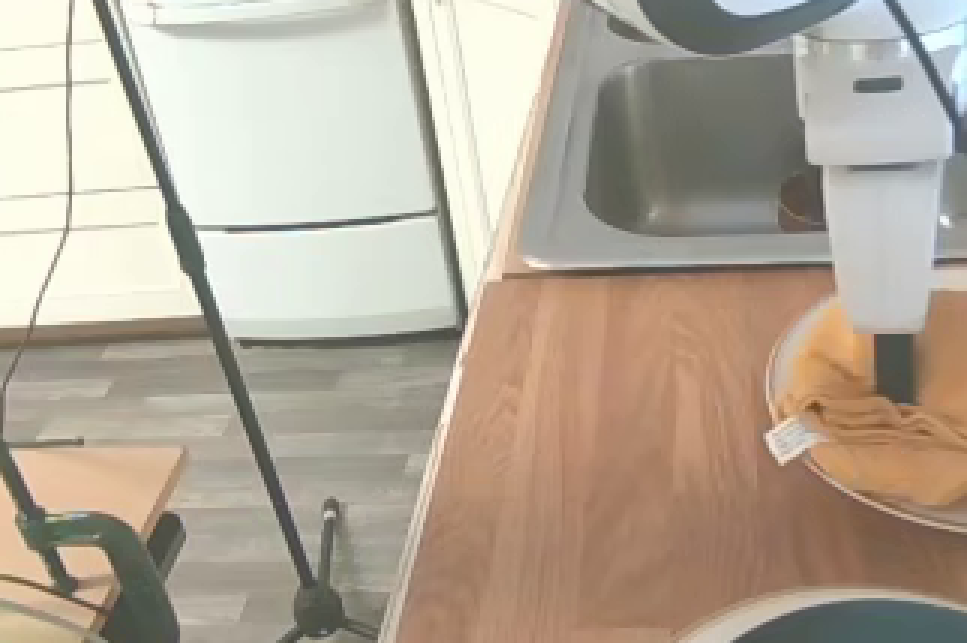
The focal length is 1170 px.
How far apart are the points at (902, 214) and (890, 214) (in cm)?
0.5
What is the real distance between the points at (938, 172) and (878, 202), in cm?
3.0
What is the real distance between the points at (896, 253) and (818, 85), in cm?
8.8
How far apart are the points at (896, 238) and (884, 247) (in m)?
0.007
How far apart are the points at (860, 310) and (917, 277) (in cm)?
3.0
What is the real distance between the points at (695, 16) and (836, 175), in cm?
10.1
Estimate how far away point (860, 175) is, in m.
0.527
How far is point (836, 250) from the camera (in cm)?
53.1
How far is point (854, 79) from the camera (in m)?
0.542
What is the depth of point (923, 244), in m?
0.518
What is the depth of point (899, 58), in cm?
53.7
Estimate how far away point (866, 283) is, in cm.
53.1
